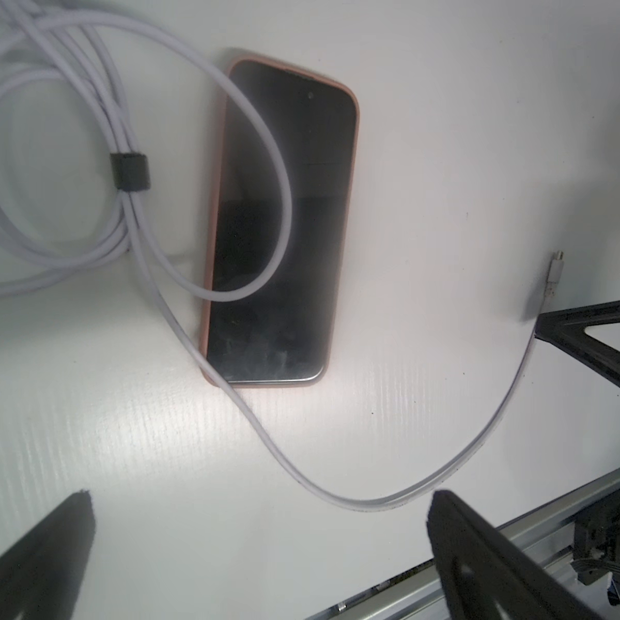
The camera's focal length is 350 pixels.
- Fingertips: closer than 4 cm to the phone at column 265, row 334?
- no
